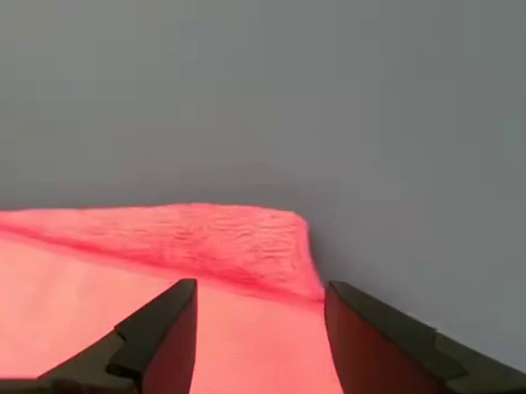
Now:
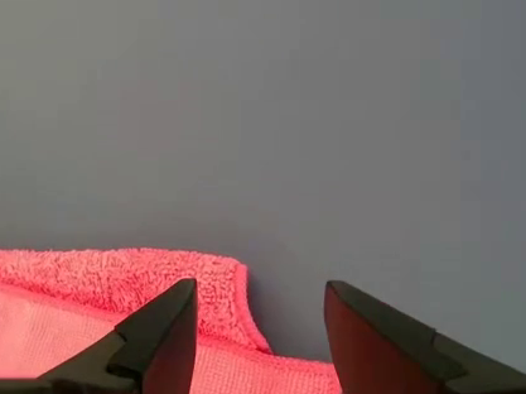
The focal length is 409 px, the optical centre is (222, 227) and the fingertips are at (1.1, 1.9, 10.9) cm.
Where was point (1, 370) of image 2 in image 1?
[54, 328]
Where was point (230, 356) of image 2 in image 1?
[290, 309]
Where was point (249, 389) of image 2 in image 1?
[309, 340]
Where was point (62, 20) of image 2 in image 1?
out of view
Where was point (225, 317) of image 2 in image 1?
[286, 270]
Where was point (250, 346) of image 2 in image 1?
[313, 297]
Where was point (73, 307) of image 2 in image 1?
[123, 264]
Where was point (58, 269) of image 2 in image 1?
[104, 227]
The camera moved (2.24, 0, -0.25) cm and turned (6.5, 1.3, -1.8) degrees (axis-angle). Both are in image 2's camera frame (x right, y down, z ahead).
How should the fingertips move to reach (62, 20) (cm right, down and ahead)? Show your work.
In image 1: out of view, so can't triangulate
Depth by eye ~ 27.4 cm
Right of the camera ~ -10.8 cm
Down from the camera ~ -14.0 cm
Offset = (right, down, depth) - fingertips = (-10.8, -14.0, 27.4) - (1.1, 1.9, 10.9) = (-11.9, -15.9, 16.5) cm
Is that point where the fingertips would close? no
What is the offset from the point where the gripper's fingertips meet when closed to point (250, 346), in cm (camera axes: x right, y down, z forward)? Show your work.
In image 1: (313, 297)
Lens distortion: small
Corrected for the turn = (313, 297) rotated by (-6.5, -1.3, 1.8) degrees = (303, 348)
Parallax in x = 303 - 250 = 53 px
Pixels from centre = 303 - 222 = 81 px
Depth = (focal length * move right - pixels from centre * move ahead) / parallax = (409 * 2.24 - 81 * (-0.25)) / 53 = (916.16 - (-20.25)) / 53 = 936.41 / 53 = 17.7 cm
Right of the camera = (x - centre x) * depth / focal length = (250 - 222) * 17.7 / 409 = 1.2 cm
Down from the camera = (y - centre y) * depth / focal length = (346 - 227) * 17.7 / 409 = 5.1 cm
Offset = (right, down, depth) - fingertips = (1.2, 5.1, 17.7) - (1.1, 1.9, 10.9) = (0.1, 3.2, 6.8) cm
Is that point where the fingertips would close? no
